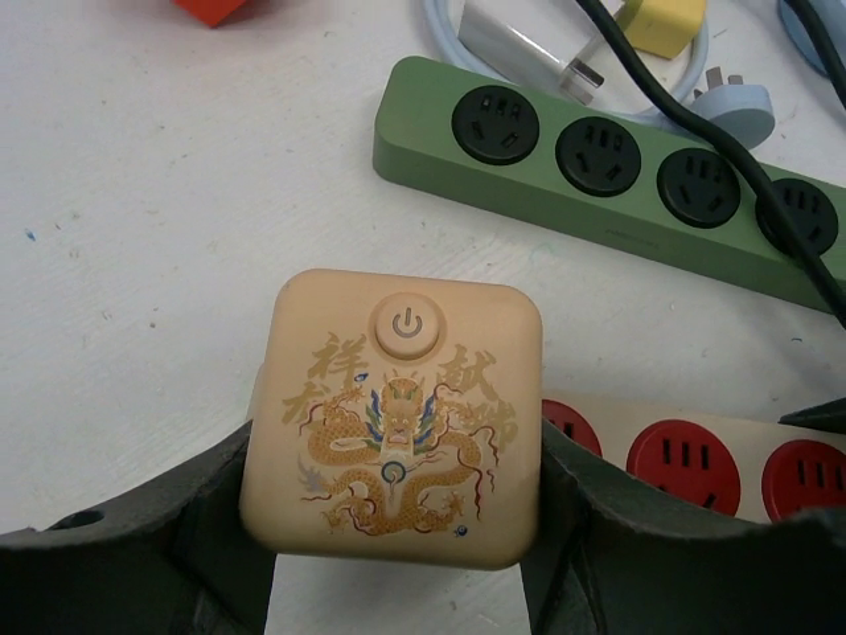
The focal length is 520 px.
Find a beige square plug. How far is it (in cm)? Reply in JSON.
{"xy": [394, 450], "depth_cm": 9.4}
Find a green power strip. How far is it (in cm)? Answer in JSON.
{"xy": [516, 177], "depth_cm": 20.7}
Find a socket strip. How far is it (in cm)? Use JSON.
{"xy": [750, 470], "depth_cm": 16.3}
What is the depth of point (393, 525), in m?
0.091
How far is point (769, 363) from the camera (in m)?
0.230
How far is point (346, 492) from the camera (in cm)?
9.2
